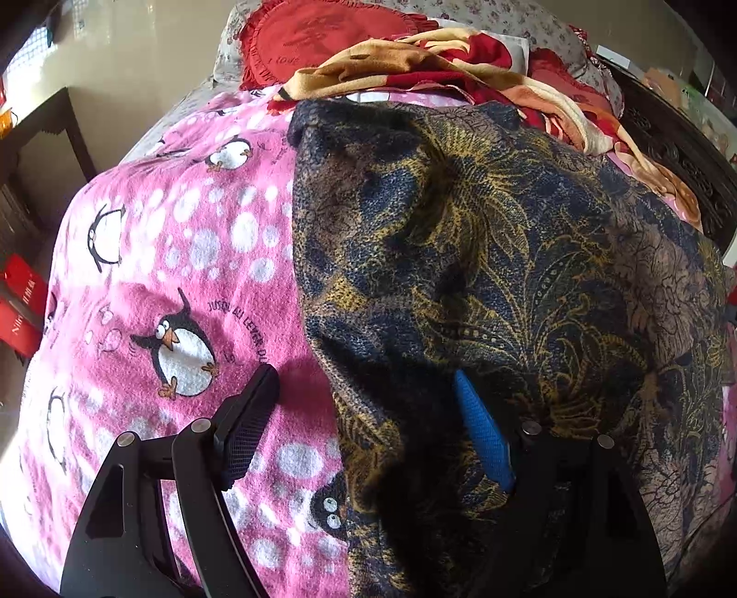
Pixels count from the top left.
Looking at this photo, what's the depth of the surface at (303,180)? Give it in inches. Around 4.1 inches.
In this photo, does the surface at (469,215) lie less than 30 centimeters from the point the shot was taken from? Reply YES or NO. YES.
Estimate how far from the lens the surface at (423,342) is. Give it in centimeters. Around 10.9 centimeters.
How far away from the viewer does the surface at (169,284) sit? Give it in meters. Around 0.126 meters.
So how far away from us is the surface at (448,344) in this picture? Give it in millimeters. Around 113 millimeters.
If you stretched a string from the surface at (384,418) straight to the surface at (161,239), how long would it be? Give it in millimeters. Around 149 millimeters.
